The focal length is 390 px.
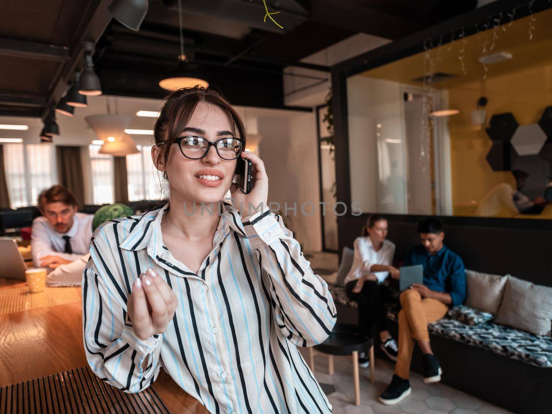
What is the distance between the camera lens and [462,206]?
3.76 metres

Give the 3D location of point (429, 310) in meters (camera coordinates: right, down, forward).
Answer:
(1.16, 0.79, 3.02)

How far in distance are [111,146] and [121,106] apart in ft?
7.00

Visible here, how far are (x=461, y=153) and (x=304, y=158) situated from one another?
4.93 meters

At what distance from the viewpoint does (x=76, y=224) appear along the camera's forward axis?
302 cm

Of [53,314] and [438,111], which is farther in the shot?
[438,111]

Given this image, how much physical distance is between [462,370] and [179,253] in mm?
2563

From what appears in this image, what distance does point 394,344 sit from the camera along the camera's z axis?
10.4 ft

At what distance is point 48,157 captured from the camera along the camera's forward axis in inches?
492

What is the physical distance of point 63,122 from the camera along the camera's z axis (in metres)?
8.63

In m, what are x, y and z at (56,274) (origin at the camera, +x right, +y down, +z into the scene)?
(-1.23, 0.38, 2.21)

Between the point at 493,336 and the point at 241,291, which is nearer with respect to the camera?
the point at 241,291

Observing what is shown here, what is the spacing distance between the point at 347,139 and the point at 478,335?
2.69 meters

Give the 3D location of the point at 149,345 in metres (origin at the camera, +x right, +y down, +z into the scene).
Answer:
(-0.29, 0.31, 0.88)

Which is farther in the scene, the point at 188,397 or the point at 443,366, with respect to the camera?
the point at 443,366

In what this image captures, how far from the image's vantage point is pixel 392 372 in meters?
3.21

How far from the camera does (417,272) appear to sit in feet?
10.2

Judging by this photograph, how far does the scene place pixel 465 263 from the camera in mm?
3480

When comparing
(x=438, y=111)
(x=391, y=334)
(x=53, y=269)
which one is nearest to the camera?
(x=53, y=269)

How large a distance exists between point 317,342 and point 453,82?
3.68 meters

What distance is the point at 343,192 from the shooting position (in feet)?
15.8

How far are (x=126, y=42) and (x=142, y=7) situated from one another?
371cm

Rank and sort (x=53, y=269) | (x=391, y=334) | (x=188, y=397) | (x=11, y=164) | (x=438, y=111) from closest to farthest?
(x=188, y=397)
(x=53, y=269)
(x=391, y=334)
(x=438, y=111)
(x=11, y=164)
